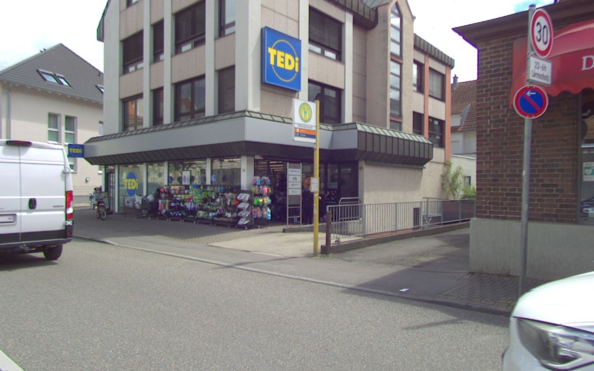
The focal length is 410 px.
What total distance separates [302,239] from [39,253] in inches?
273

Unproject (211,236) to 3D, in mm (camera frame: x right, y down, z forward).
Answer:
(-2735, 1603, 13242)

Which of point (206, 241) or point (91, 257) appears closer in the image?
point (91, 257)

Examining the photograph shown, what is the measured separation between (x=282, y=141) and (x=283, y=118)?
1070 mm

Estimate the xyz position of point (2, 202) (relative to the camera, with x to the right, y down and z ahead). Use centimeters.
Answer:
(-529, 30, 739)

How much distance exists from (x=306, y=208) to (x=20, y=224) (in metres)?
9.31

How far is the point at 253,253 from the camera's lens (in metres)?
10.2

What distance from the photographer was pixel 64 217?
26.8 ft

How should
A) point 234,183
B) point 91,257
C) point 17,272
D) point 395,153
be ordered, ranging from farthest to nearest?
point 395,153 → point 234,183 → point 91,257 → point 17,272

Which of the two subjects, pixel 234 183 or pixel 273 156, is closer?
pixel 273 156

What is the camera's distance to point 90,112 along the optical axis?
3277 centimetres

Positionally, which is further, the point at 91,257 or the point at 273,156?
the point at 273,156

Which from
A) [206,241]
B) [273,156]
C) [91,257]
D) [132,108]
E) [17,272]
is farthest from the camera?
[132,108]

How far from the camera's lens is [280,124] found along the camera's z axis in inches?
572

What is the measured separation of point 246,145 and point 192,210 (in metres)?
4.43

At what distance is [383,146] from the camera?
57.4 ft

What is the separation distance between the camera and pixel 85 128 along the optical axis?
32.4 m

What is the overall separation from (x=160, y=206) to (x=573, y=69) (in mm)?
15999

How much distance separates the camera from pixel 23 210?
25.0 feet

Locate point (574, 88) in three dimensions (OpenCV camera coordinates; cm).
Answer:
(359, -122, 535)

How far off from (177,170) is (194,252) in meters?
9.01

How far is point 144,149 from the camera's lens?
58.6ft

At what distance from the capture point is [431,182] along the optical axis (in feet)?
86.9
